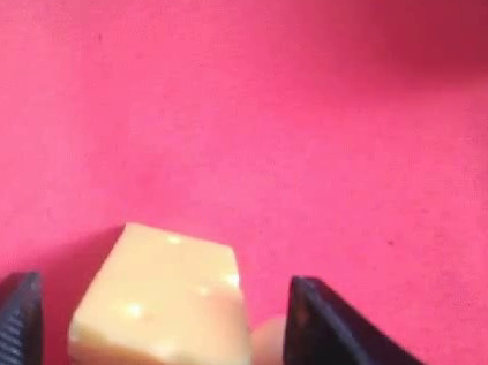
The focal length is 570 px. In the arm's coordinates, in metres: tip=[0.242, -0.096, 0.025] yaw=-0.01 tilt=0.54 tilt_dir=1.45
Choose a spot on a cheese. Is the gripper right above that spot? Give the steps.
Cheese: at (162, 341)
Going straight down, the gripper lands at: (173, 315)
Offset right in the image ≈ -0.003 m
Offset up in the image ≈ -0.004 m
Image right, in the arm's axes = (cos(yaw), sin(yaw)) = (cos(-0.01), sin(-0.01)) = (1.000, -0.010)
Image up, in the arm's axes = (-sin(yaw), cos(yaw)) = (0.010, 1.000)
Move = offset right × image right + offset up × image up = -0.003 × (1.000, -0.010) + (-0.004) × (0.010, 1.000) = (-0.003, -0.004) m
New position = tip + move = (0.242, -0.096) + (-0.003, -0.004) = (0.239, -0.100) m
Distance to move = √((-0.003)² + (-0.004)²) = 0.005 m
Lined up (within 0.02 m)? 0.005 < 0.02, so yes
